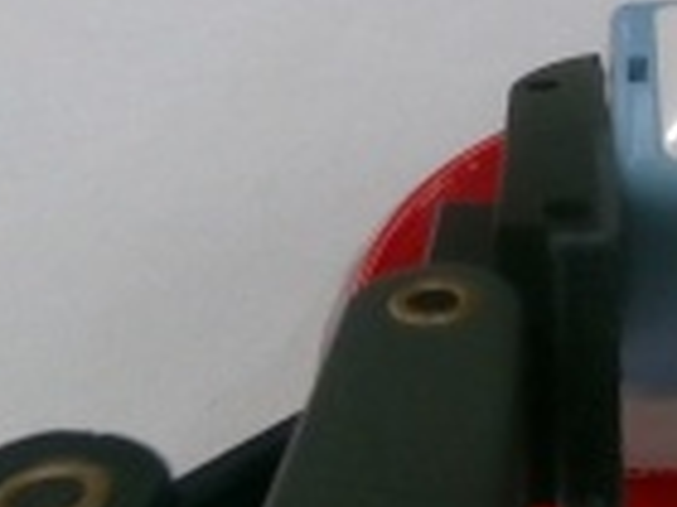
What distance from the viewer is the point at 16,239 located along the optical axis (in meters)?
0.172

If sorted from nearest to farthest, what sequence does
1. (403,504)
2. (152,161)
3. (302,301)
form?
(403,504) < (302,301) < (152,161)

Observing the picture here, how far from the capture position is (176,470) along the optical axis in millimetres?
143

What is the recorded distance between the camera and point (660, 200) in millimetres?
92

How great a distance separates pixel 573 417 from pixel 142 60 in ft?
0.414

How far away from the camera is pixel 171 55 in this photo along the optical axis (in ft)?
0.622

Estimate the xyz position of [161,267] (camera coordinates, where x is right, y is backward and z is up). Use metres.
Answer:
(-0.024, -0.163, -0.002)

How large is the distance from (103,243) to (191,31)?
0.045m

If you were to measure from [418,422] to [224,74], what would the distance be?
0.125 m

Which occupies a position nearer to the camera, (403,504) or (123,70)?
(403,504)

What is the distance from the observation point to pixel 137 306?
16.0 centimetres

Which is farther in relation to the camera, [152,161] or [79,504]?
[152,161]

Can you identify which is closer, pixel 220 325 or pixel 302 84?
pixel 220 325

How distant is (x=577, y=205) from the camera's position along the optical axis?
0.085m

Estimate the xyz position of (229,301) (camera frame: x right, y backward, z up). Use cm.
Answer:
(-1.4, -15.7, -0.7)

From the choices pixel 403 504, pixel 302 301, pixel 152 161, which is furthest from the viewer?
pixel 152 161

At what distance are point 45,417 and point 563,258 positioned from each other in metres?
0.093

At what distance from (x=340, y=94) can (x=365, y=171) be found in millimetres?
17

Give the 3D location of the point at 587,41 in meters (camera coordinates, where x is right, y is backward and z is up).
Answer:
(0.041, -0.172, 0.036)

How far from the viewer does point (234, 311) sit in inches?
6.12

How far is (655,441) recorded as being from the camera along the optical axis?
0.356ft

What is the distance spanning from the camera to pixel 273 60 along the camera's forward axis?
184 millimetres
